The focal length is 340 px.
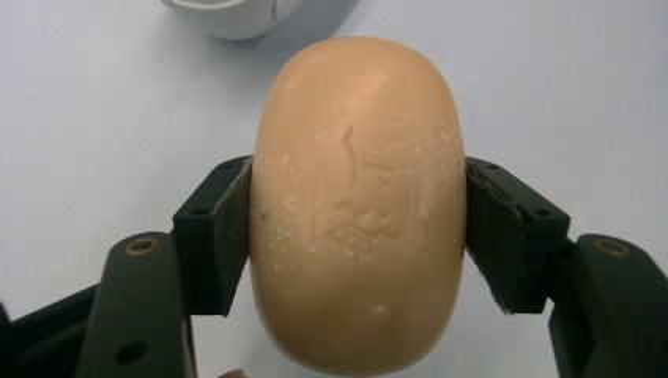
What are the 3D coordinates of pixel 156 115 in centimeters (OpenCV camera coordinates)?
(-10.0, -4.1, 19.2)

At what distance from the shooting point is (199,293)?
7.4 centimetres

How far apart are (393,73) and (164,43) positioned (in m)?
0.175

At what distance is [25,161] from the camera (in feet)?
0.610

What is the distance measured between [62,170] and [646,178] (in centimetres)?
32.1

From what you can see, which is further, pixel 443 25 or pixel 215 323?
pixel 443 25

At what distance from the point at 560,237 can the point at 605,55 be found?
0.196 meters

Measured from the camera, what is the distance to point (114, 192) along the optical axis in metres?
0.183

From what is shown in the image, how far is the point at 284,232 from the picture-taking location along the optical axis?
7.7 cm

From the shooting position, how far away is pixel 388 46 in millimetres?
87

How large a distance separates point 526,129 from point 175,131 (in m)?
0.197

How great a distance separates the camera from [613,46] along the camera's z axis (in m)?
0.203

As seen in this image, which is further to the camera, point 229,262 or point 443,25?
point 443,25

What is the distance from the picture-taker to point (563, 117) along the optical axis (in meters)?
0.194

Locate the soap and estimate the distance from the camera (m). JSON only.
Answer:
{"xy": [358, 205], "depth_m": 0.075}

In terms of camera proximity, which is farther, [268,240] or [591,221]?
[591,221]

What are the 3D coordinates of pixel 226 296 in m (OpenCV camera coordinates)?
(-0.024, 0.024, 0.077)

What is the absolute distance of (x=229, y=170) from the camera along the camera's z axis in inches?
3.54
